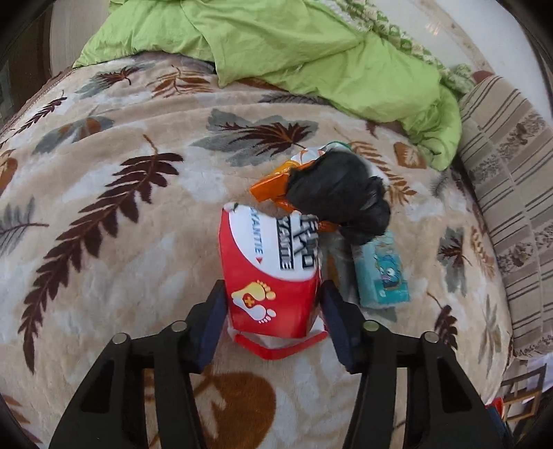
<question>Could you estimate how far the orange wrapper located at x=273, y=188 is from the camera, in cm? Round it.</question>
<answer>16</answer>
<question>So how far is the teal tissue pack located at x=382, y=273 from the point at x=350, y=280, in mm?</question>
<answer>30</answer>
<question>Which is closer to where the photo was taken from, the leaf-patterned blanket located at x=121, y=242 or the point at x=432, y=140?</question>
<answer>leaf-patterned blanket located at x=121, y=242</answer>
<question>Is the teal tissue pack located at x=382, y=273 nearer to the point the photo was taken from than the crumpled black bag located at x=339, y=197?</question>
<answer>no</answer>
